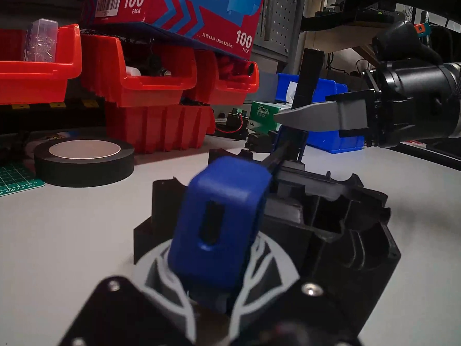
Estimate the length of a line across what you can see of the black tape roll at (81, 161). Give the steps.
Physical size ~ 10.2 cm
Opposite edges: (34, 161), (134, 161)
Size in the image = 134 - 34 = 100 px
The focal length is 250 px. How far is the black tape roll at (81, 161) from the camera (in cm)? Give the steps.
Distance from the camera = focal length * physical size / size in the image = 250 * 10.2 / 100 = 25.5 cm
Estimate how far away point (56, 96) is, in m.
0.218
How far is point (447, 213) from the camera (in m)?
0.297
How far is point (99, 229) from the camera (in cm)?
18.4
